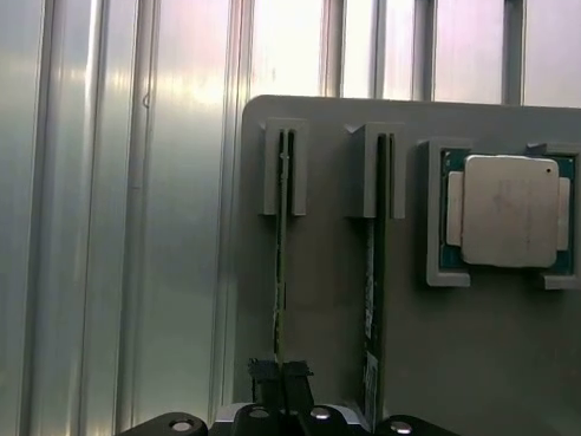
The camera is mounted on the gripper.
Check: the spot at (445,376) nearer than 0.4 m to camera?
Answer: yes
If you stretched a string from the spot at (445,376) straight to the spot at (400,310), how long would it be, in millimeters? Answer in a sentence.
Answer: The spot at (445,376) and the spot at (400,310) are 33 mm apart.
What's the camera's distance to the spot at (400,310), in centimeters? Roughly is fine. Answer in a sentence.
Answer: In this image, the depth of the spot at (400,310) is roughly 19 cm.
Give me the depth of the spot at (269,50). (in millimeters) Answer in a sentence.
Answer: From where the picture was taken, the spot at (269,50) is about 197 mm away.
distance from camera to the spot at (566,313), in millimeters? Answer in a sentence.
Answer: Relative to the camera, the spot at (566,313) sits at a depth of 202 mm.
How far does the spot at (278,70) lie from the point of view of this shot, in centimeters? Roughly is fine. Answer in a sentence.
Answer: The spot at (278,70) appears at a camera distance of 20 cm.
